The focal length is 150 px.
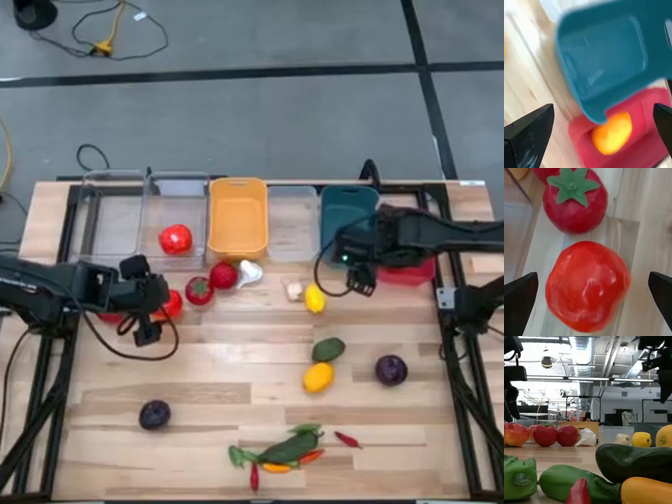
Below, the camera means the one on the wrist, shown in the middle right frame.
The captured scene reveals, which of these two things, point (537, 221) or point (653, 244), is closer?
point (653, 244)

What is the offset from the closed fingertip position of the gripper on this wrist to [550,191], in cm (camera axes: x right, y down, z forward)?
(-3.7, -7.4, 2.3)

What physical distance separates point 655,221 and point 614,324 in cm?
12.8

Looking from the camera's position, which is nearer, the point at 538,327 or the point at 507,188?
the point at 538,327

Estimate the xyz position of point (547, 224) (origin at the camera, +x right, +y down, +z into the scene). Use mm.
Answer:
(-54, -36, 199)

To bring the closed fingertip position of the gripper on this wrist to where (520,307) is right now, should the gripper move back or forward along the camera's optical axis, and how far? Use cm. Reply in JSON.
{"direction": "back", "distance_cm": 3.0}

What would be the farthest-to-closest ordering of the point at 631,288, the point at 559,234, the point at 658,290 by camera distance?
1. the point at 559,234
2. the point at 631,288
3. the point at 658,290

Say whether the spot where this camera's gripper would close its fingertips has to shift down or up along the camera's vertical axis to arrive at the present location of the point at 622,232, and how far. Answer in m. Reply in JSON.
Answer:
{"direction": "up", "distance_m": 0.043}

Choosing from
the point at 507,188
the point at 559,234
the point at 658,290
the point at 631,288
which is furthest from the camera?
the point at 507,188

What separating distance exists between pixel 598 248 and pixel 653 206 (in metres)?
0.10

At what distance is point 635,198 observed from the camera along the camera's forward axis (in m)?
0.19

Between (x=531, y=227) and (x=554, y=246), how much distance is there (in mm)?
43

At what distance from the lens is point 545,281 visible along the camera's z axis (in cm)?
18.7

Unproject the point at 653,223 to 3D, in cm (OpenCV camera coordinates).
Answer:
(7.7, -3.4, 18.1)

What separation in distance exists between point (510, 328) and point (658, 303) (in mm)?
88

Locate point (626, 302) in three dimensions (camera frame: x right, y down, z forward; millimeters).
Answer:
(43, 57, 171)

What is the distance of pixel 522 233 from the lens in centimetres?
20.2

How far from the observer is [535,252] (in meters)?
0.20

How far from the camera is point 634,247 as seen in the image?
179mm

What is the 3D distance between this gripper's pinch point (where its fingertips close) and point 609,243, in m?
0.08

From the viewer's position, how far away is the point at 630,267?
0.579 ft

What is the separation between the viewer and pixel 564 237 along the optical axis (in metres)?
0.19

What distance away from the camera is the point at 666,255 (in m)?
0.17

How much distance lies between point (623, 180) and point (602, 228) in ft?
0.22

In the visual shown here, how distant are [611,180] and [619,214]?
4.8cm

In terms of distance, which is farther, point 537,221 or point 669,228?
point 537,221

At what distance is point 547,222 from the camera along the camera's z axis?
0.656 feet
